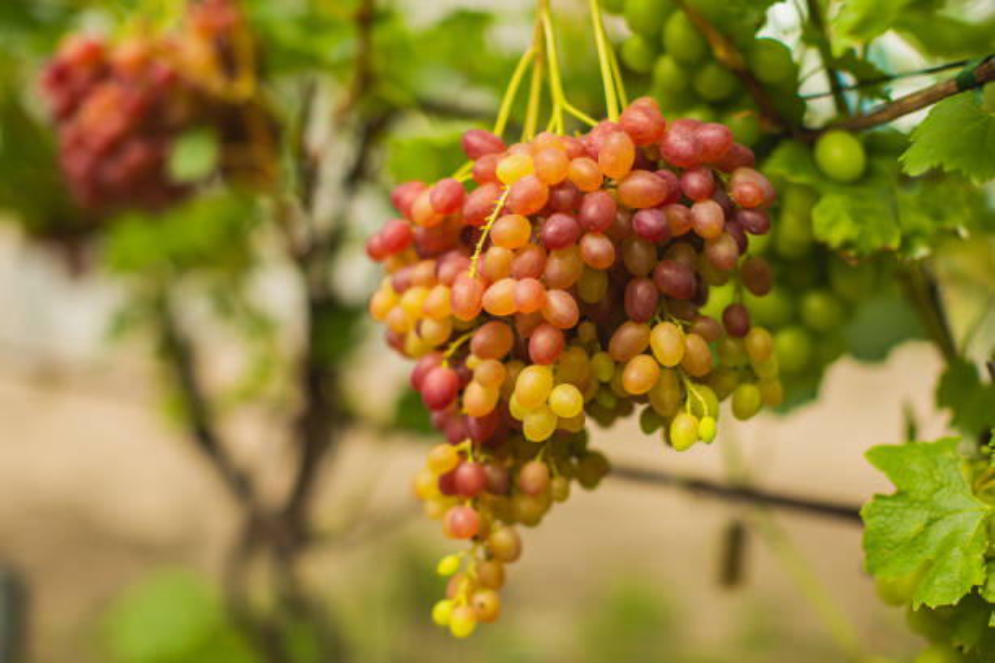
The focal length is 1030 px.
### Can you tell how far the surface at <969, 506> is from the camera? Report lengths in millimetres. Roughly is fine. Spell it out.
Five hundred seventeen millimetres.

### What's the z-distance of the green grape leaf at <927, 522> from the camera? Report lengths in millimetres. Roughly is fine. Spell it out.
Five hundred twenty-one millimetres.

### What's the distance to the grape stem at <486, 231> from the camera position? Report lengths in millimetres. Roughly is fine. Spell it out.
Five hundred seven millimetres.

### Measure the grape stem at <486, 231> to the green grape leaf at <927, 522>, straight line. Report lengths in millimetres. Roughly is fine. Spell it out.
Two hundred sixty-six millimetres.

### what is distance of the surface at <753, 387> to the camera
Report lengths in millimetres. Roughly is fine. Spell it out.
Five hundred thirty-one millimetres.

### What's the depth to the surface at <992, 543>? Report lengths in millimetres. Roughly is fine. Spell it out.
Five hundred six millimetres.

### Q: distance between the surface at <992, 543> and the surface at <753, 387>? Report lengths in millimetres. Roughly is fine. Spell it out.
One hundred thirty-six millimetres.

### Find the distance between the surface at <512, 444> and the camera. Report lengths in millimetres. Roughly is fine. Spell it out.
Five hundred fifty-two millimetres.

